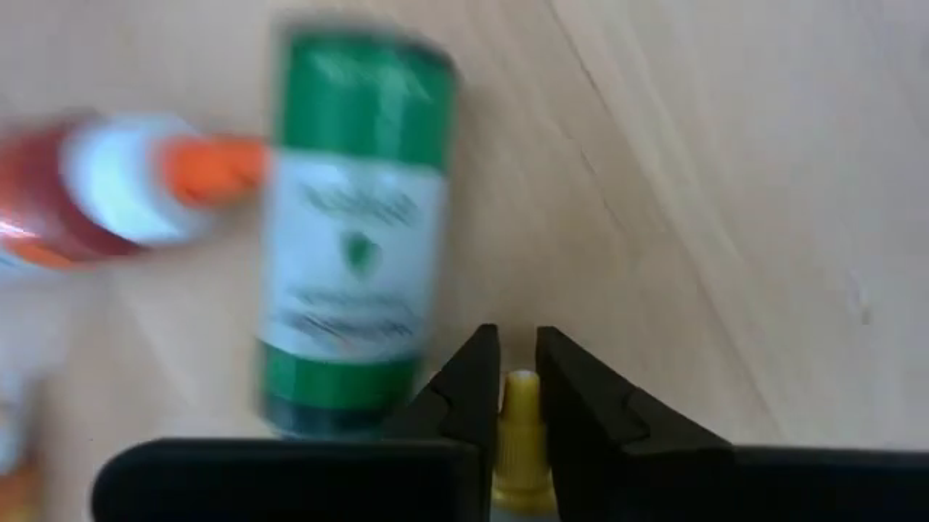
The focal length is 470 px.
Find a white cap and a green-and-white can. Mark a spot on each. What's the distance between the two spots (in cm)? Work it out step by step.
White cap: pixel (113, 181), depth ≈ 9.7 cm
Green-and-white can: pixel (356, 187), depth ≈ 8.4 cm
Offset across the image ≈ 5.4 cm
Depth offset = 9.7 - 8.4 = 1.3 cm
Straight-line distance = √(offset across the image² + depth offset²) = √(5.4² + 1.3²) = 5.6 cm
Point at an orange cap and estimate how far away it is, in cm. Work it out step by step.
Pixel: (214, 166)
Edges: (214, 137), (214, 205)
Size in the image = 205 - 137 = 68 px
Physical size ≈ 1.5 cm
Distance = focal length × physical size / size in the image = 470 × 1.5 / 68 = 10.4 cm
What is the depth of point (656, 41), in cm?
9.8
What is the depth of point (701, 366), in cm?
10.6
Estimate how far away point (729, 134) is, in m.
0.098
